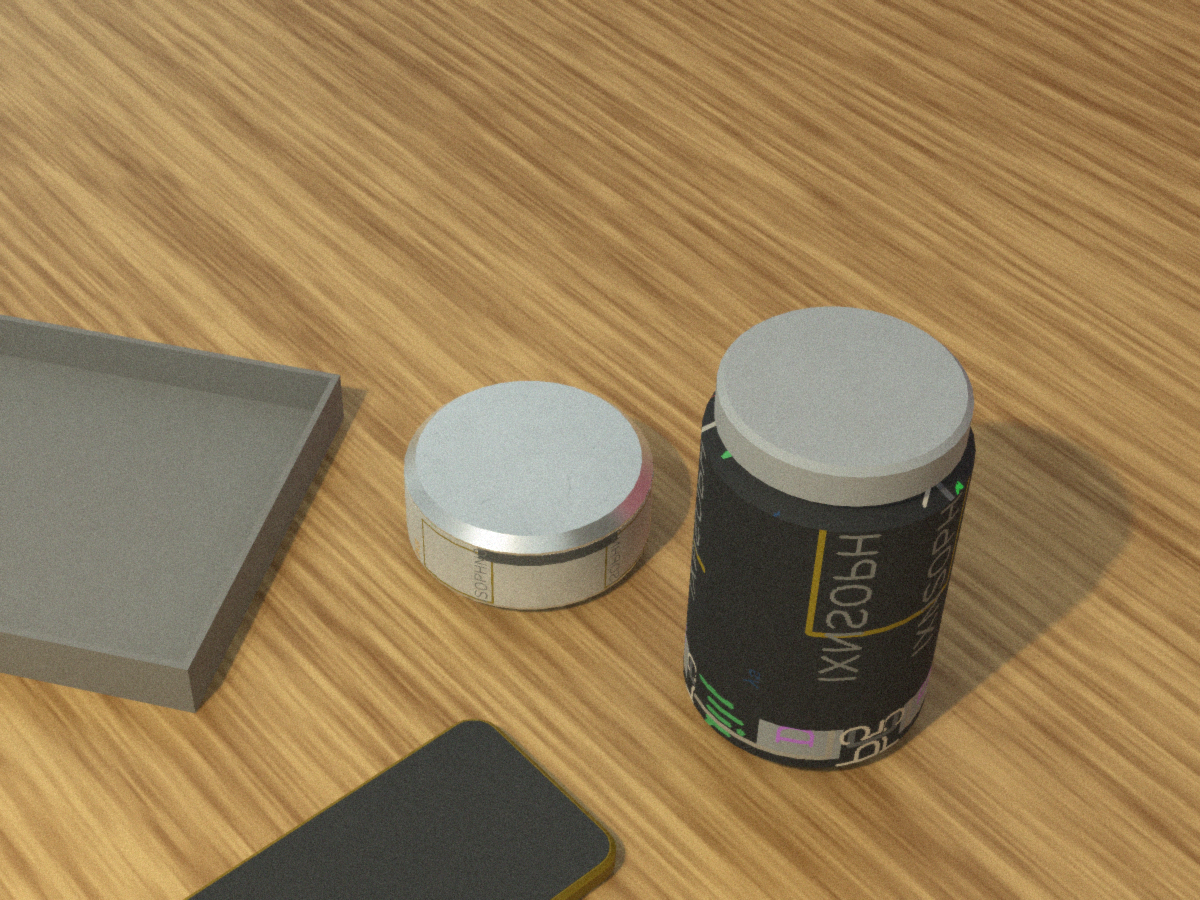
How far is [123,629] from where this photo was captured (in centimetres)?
64.9

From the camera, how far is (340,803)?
593mm

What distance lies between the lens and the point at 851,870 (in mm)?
589

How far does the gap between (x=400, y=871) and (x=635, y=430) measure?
0.593ft

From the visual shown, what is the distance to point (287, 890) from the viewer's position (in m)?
0.570

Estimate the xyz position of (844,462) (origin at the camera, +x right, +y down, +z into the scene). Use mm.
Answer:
(66, 3, 530)

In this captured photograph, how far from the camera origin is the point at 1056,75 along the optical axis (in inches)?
36.04

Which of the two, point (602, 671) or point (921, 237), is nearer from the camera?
point (602, 671)

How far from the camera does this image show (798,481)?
53.4cm

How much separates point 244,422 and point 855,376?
264mm

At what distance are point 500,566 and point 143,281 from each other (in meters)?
0.233

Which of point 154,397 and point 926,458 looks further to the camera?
point 154,397

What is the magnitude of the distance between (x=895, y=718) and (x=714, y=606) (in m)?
0.071

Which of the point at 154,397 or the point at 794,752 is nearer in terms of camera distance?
the point at 794,752

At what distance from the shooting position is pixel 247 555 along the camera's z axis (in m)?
0.650

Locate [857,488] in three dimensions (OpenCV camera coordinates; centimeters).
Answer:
(7.0, 1.0, 53.2)

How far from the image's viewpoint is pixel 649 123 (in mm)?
878
